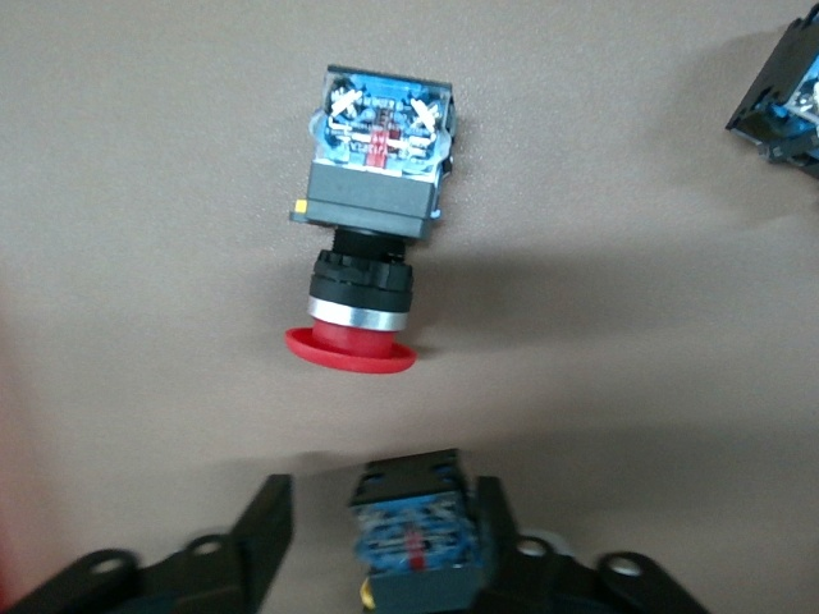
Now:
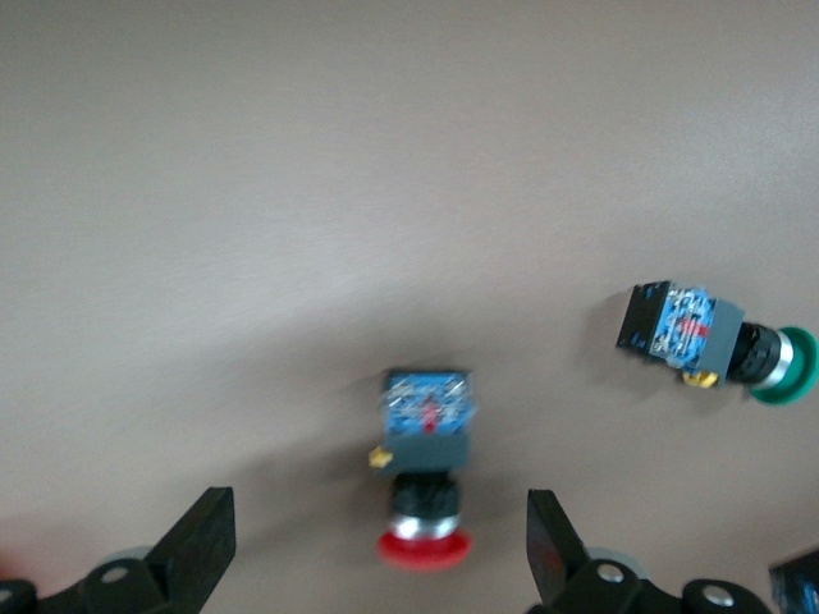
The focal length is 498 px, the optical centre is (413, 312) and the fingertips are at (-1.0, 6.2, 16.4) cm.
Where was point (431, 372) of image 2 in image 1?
[400, 82]
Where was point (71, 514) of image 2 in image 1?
out of view
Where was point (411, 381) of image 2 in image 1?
[364, 86]
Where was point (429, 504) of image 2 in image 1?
[364, 287]
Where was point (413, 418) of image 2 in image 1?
[357, 142]
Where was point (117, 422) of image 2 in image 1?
out of view
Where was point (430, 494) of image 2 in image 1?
[370, 274]
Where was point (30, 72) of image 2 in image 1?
out of view
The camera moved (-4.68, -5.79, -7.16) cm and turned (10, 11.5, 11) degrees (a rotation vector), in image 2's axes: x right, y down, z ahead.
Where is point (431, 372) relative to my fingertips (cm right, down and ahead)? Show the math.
In image 1: (400, 82)
Lens distortion: small
Without the rotation = (400, 82) rotated by (-10, -11.5, -11) degrees = (268, 190)
Shift in y = 190 - 372 = -182 px
Pixels from centre = 190 - 312 = -122 px
Depth = (focal length × move down - pixels from centre × move ahead) / shift = (498 × (-5.79) - (-122) × (-7.16)) / (-182) = (-2883.42 - 873.52) / (-182) = -3756.94 / (-182) = 20.6 cm
Right of the camera = (x - centre x) × depth / focal length = (431 - 413) × 20.6 / 498 = 0.7 cm
Down from the camera = (y - centre y) × depth / focal length = (372 - 312) × 20.6 / 498 = 2.5 cm
From the fingertips = (right, down, depth) - fingertips = (0.7, 2.5, 20.6) - (-1.0, 6.2, 16.4) = (1.7, -3.7, 4.2) cm
Is that point where the fingertips would close? no
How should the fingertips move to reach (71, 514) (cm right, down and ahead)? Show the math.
In image 1: out of view, so can't triangulate
Depth by eye ≈ 20.6 cm
Right of the camera ≈ -14.4 cm
Down from the camera ≈ 8.5 cm
From the fingertips = (right, down, depth) - fingertips = (-14.4, 8.5, 20.6) - (-1.0, 6.2, 16.4) = (-13.4, 2.3, 4.2) cm
Is that point where the fingertips would close? no
